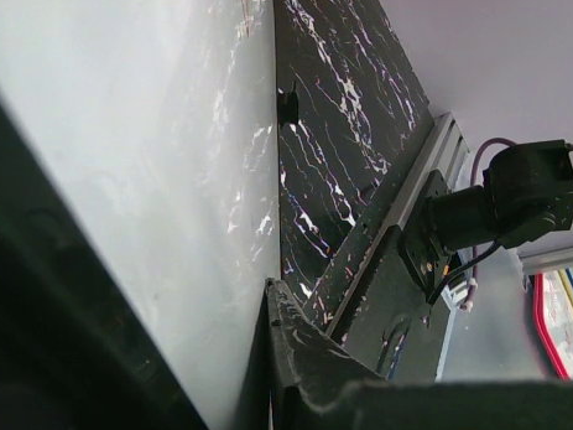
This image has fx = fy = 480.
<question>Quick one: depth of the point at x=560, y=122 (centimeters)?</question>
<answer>74.4</answer>
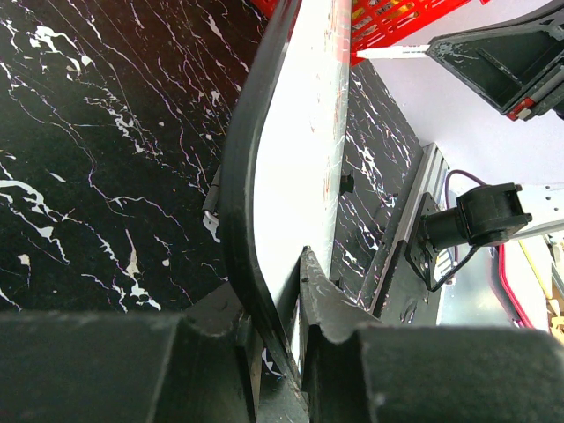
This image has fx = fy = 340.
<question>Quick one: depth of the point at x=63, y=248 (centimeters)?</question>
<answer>22.3</answer>
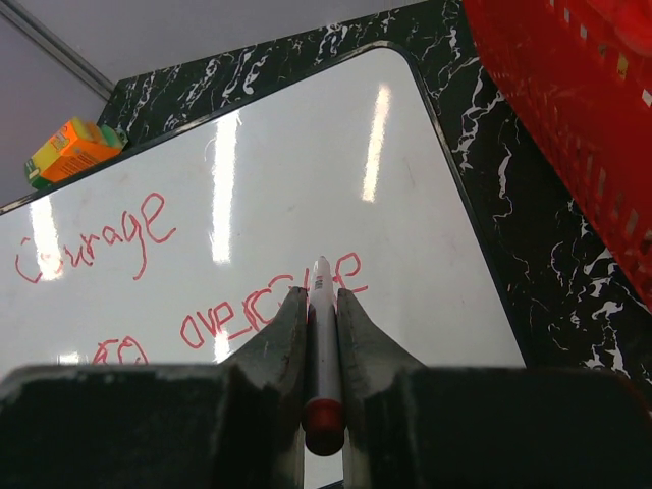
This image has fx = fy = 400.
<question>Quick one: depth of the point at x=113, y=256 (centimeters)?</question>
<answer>30.2</answer>
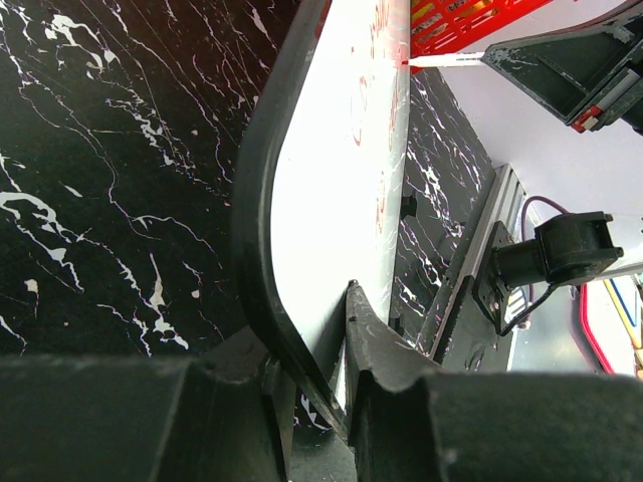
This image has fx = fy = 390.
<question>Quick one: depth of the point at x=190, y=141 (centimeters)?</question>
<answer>29.5</answer>
